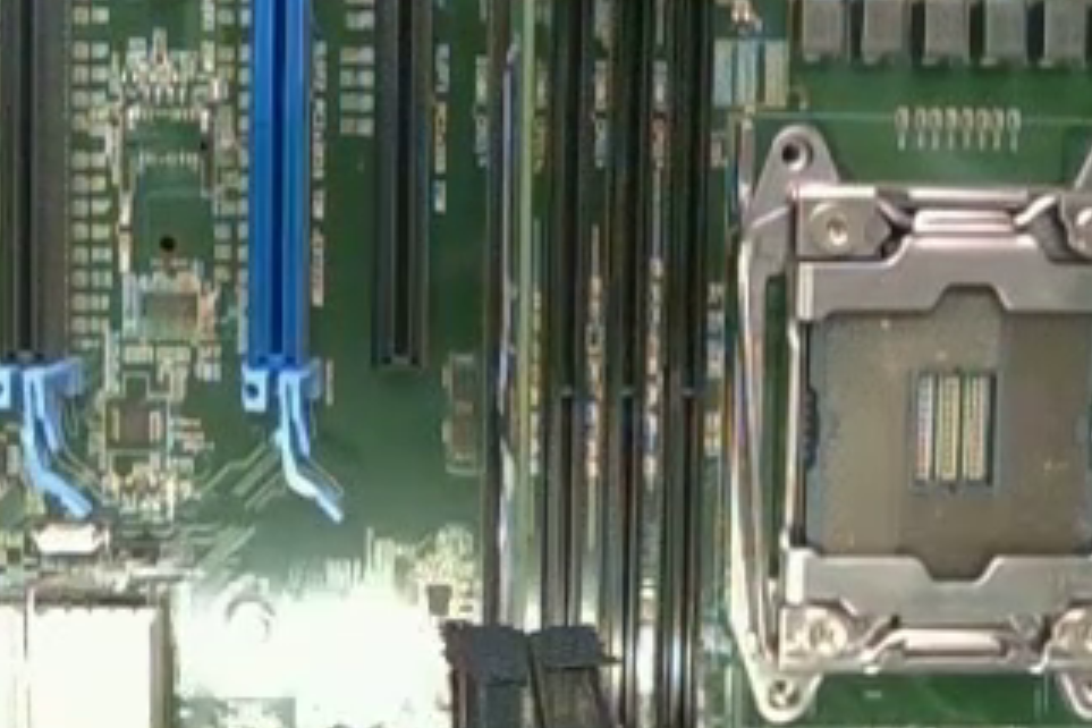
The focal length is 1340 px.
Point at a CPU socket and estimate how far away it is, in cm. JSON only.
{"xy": [954, 498], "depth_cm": 23.4}
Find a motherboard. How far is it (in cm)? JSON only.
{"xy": [372, 117], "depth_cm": 23.1}
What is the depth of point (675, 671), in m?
0.236
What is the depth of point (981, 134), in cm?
23.4
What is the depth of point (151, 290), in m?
0.232
